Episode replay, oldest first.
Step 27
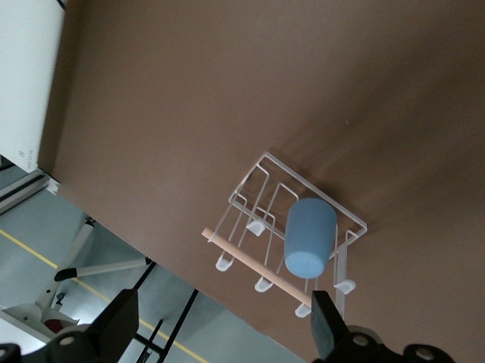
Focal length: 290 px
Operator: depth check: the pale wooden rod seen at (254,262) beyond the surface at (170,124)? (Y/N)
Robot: N
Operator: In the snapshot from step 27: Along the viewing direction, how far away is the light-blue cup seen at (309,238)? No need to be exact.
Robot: Roughly 398 mm.
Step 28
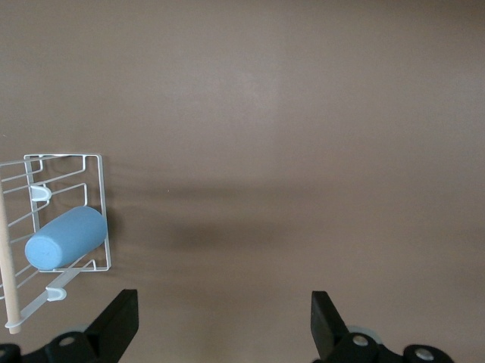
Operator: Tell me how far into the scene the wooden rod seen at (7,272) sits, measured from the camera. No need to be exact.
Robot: Estimated at 397 mm.
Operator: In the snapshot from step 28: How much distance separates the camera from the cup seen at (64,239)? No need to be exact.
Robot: I'd say 420 mm.
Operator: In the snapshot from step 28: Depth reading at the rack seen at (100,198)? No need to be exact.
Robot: The depth is 549 mm.
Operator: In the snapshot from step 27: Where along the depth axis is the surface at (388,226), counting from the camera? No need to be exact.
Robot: The camera is 500 mm from the surface at (388,226).
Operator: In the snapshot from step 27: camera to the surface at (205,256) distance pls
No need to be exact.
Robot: 680 mm, roughly.
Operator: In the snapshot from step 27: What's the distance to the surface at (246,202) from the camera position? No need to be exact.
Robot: Roughly 557 mm from the viewpoint.
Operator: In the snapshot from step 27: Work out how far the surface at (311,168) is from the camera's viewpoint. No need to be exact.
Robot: Depth: 484 mm.
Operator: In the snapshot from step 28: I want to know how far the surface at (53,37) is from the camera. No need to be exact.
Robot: Roughly 491 mm from the viewpoint.
